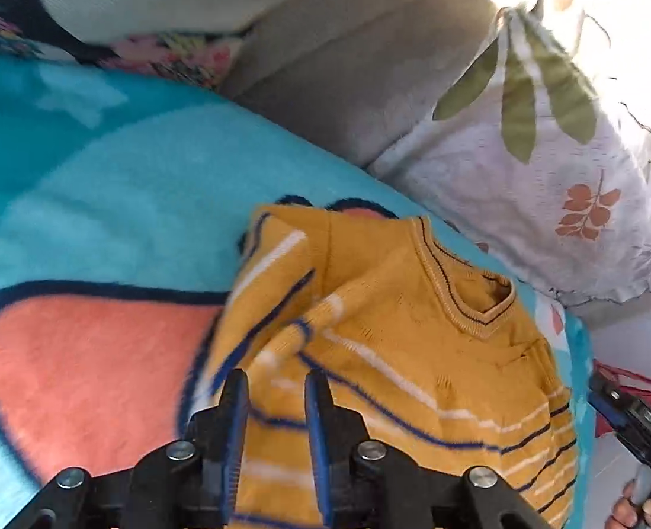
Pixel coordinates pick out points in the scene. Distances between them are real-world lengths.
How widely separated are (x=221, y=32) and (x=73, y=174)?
11.0cm

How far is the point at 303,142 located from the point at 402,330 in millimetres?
151

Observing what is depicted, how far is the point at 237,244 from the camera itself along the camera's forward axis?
19.4 cm

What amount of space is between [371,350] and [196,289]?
0.093 metres

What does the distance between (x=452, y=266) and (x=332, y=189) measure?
12.0 centimetres

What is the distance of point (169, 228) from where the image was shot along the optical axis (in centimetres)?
17.3

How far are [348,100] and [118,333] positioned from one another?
0.241 m

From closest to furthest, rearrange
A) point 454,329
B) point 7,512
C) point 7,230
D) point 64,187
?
point 7,512 → point 7,230 → point 64,187 → point 454,329

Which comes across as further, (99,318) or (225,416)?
(99,318)

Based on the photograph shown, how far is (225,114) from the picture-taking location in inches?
8.77

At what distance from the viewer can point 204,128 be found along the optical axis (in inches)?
8.18

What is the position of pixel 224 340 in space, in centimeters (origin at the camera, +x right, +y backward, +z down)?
(-4.1, -14.2, 3.1)

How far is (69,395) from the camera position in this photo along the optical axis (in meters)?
0.117

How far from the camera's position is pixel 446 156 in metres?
0.268

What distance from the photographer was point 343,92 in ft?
0.892

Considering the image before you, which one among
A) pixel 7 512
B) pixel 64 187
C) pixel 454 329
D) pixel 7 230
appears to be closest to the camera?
pixel 7 512

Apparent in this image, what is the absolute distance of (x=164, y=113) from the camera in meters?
0.192

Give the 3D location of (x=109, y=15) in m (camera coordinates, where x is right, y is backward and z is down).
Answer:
(-0.095, -0.119, -0.120)

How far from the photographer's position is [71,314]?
12.9 cm

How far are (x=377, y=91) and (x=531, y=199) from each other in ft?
0.498

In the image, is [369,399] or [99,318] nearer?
[99,318]

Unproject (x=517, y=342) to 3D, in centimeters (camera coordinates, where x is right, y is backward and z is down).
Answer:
(19.5, -32.5, 7.4)

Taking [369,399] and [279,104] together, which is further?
[279,104]
